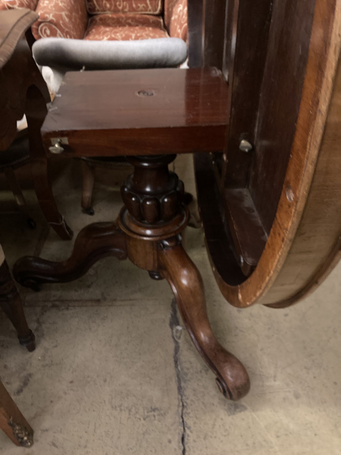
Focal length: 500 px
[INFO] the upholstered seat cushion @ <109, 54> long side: 0.49m
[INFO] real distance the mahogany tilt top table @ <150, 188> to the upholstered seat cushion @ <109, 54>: 0.57m
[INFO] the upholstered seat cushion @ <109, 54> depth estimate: 1.59m
